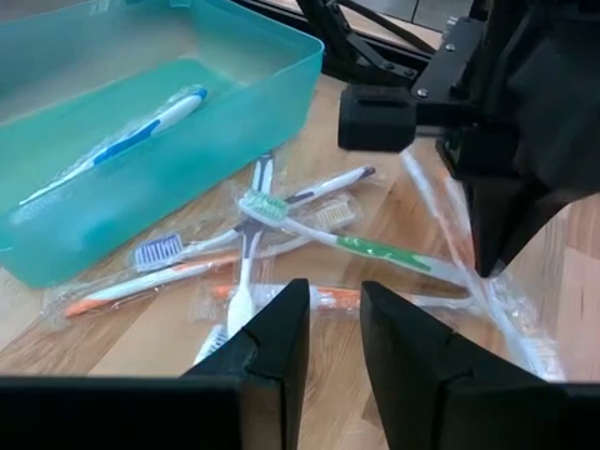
distance camera to the surface at (598,324): 0.25 meters
camera range to the surface at (148,211): 0.25 meters
estimated depth of the surface at (421,119): 0.19 meters
the surface at (4,310) depth estimate: 0.22 meters
depth at the surface at (360,404): 0.21 meters
distance from camera to the surface at (145,165): 0.23 meters
range the surface at (598,324) to the surface at (145,165): 0.29 meters
